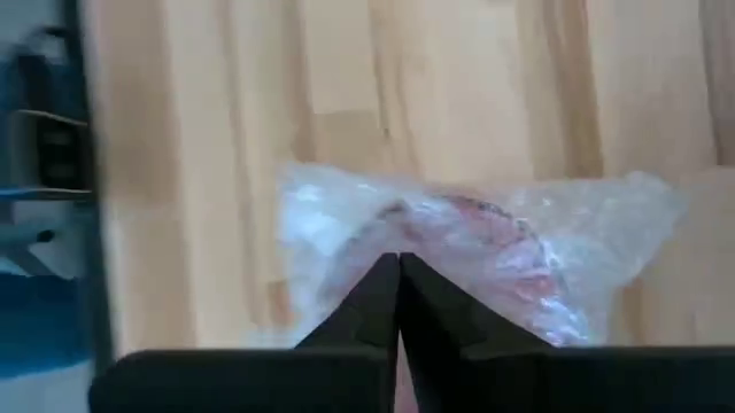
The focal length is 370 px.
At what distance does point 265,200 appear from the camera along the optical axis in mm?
226

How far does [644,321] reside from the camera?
21.8cm

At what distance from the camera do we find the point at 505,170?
22.4 centimetres

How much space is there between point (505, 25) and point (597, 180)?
0.366 ft

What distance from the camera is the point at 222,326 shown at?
0.221 meters

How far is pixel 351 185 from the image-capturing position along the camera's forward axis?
22.5 centimetres

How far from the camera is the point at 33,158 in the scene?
7.40 inches

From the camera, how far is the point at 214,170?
0.750 ft

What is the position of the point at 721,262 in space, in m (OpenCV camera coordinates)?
(0.212, 0.033, 0.219)

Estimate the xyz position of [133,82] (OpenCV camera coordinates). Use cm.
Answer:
(-14.9, -8.1, 23.5)

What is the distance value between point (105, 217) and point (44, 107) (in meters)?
0.068

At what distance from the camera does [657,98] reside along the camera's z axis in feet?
0.740

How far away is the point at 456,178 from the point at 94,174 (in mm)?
221

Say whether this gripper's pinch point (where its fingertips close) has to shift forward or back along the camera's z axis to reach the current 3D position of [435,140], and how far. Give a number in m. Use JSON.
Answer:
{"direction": "forward", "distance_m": 0.117}

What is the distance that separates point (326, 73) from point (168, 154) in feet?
0.365

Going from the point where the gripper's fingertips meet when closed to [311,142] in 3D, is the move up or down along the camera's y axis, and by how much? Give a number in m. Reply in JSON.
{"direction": "up", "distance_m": 0.059}

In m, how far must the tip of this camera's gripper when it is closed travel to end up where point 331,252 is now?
0.117

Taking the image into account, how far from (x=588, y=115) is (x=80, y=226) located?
32.1 centimetres

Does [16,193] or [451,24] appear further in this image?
[451,24]

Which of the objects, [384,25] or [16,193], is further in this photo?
[384,25]

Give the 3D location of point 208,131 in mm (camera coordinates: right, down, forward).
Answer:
(-99, -48, 231)

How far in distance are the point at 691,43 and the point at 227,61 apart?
0.290m

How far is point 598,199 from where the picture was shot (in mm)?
221

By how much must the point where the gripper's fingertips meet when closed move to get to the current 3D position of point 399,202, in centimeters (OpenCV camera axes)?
(0.9, -2.2, 11.5)
